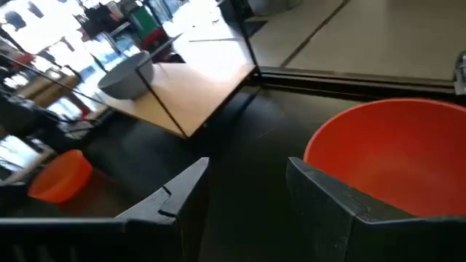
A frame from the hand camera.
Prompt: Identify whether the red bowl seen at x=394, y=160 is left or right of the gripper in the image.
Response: right

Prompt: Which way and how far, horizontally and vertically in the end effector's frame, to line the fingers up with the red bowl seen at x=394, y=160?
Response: right: 15.2 cm, then down: 5.5 cm

